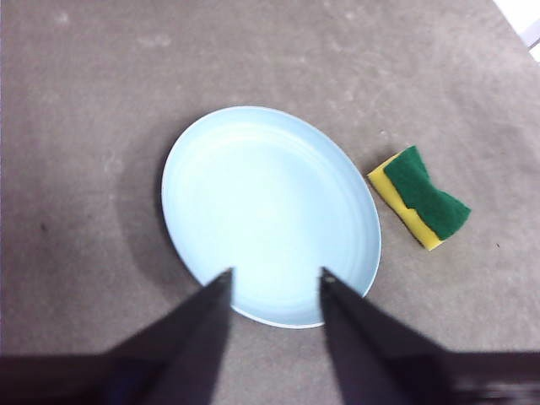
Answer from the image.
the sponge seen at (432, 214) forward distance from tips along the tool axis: 25.6 centimetres
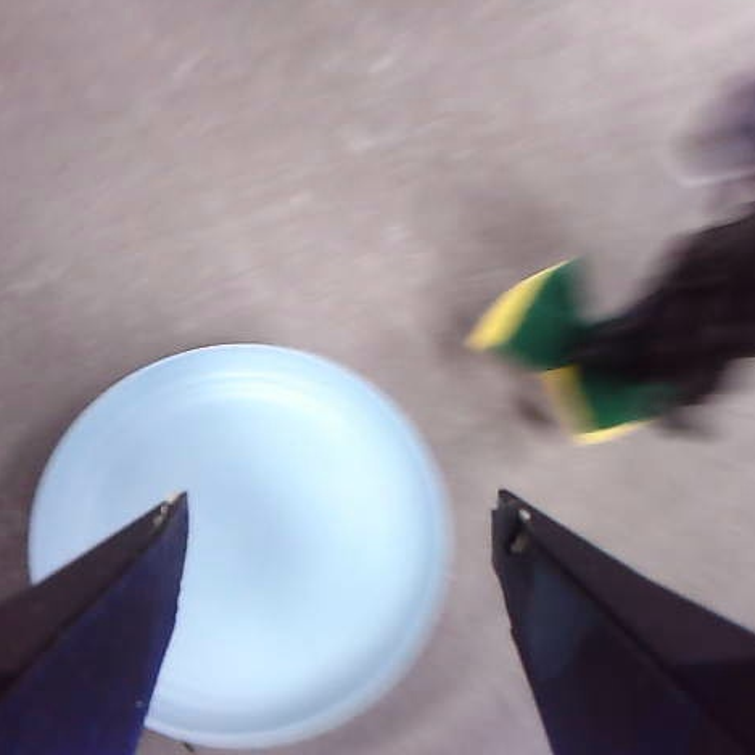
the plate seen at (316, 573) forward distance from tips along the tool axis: 20.2 centimetres
